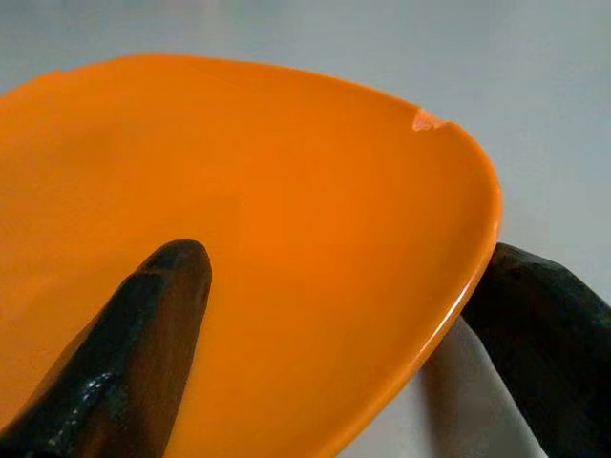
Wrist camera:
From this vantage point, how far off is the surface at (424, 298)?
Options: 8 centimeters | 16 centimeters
8 centimeters
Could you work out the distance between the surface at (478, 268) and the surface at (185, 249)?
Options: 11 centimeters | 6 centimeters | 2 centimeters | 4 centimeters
6 centimeters
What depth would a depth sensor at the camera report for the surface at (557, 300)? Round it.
7 centimeters
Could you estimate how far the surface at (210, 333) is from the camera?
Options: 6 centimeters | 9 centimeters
9 centimeters
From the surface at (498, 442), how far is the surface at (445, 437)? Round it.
1 centimeter
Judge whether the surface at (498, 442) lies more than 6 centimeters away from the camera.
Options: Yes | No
Yes
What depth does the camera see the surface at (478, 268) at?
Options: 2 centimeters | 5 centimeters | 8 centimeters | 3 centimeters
8 centimeters
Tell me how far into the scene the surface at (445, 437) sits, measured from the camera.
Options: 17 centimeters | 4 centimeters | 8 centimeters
8 centimeters
